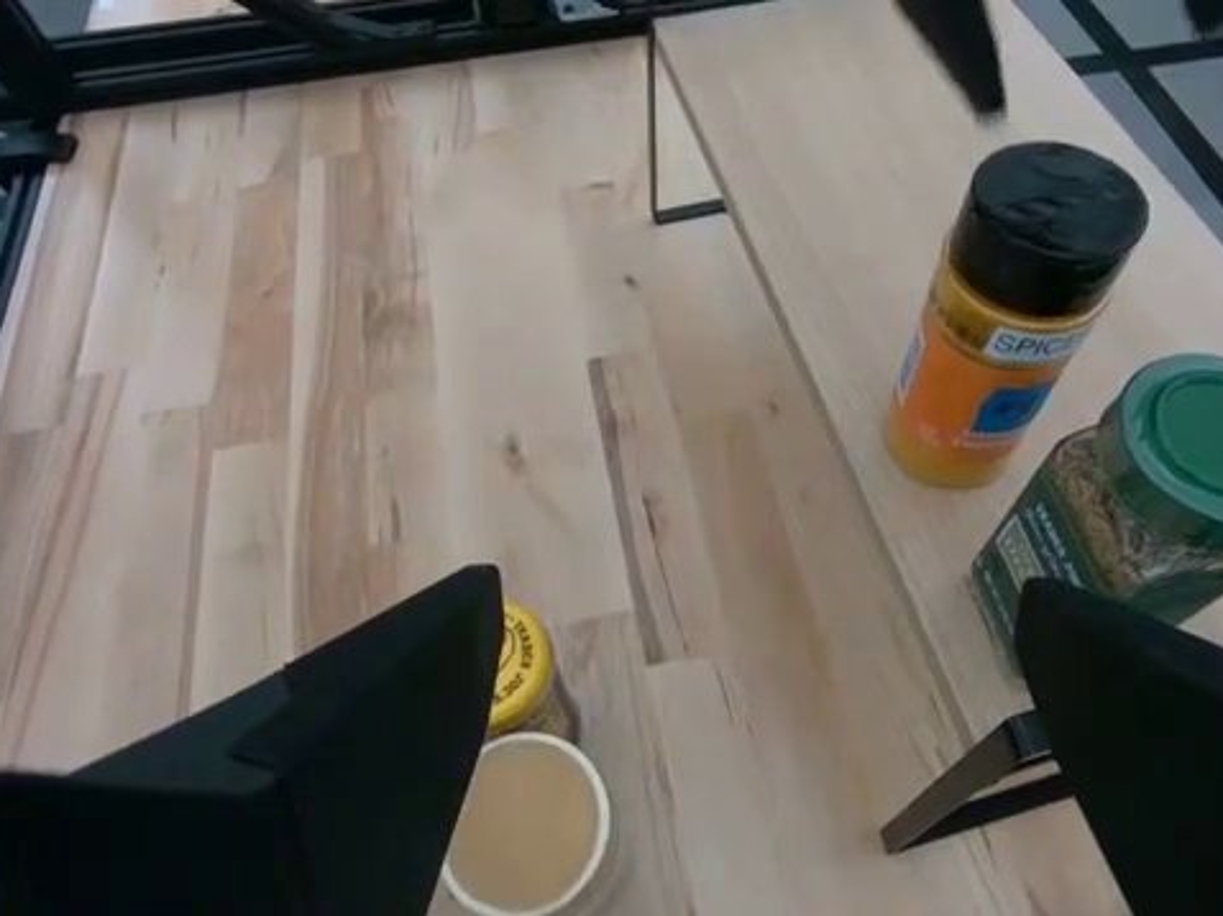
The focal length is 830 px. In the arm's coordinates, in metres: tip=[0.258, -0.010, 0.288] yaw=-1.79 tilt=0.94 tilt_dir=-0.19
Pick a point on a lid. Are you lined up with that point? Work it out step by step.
Lid: at (1214, 446)
Spot straight below the gripper: (737, 885)
Offset right in the picture ≈ 0.100 m
Offset up in the picture ≈ 0.057 m
Picture right, in the arm's axes = (cos(yaw), sin(yaw)) = (cos(-1.79), sin(-1.79)) = (-0.217, -0.976)
Picture up, in the arm's axes = (-sin(yaw), cos(yaw)) = (0.976, -0.217)
Move = offset right × picture right + offset up × picture up = 0.100 × (-0.217, -0.976) + 0.057 × (0.976, -0.217) = (0.034, -0.110) m
Goal = tip + move = (0.258, -0.010) + (0.034, -0.110) = (0.292, -0.120) m
Distance to move = √(0.034² + (-0.110)²) = 0.115 m
Lined up (within 0.02 m)? 0.115 ≥ 0.02, so no
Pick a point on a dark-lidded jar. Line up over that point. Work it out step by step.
Dark-lidded jar: at (1162, 500)
Spot straight below the gripper: (737, 885)
Offset right in the picture ≈ 0.089 m
Offset up in the picture ≈ 0.046 m
Picture right, in the arm's axes = (cos(yaw), sin(yaw)) = (cos(-1.79), sin(-1.79)) = (-0.217, -0.976)
Picture up, in the arm's axes = (-sin(yaw), cos(yaw)) = (0.976, -0.217)
Move = offset right × picture right + offset up × picture up = 0.089 × (-0.217, -0.976) + 0.046 × (0.976, -0.217) = (0.026, -0.097) m
Goal = tip + move = (0.258, -0.010) + (0.026, -0.097) = (0.284, -0.107) m
Distance to move = √(0.026² + (-0.097)²) = 0.100 m
Lined up before the move (within 0.02 m)? 0.100 ≥ 0.02, so no
